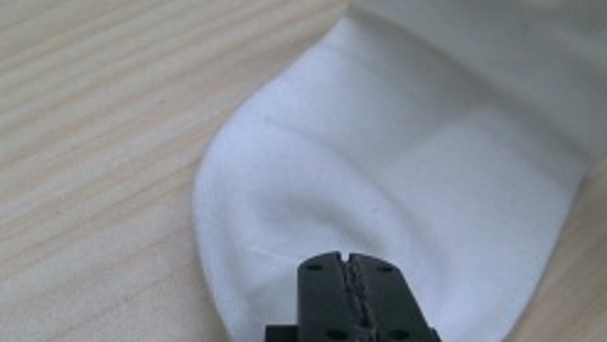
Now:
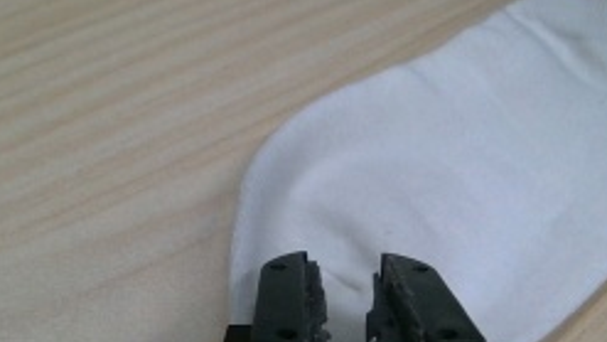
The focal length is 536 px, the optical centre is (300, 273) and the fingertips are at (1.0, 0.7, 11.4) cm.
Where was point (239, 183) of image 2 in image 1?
[190, 213]
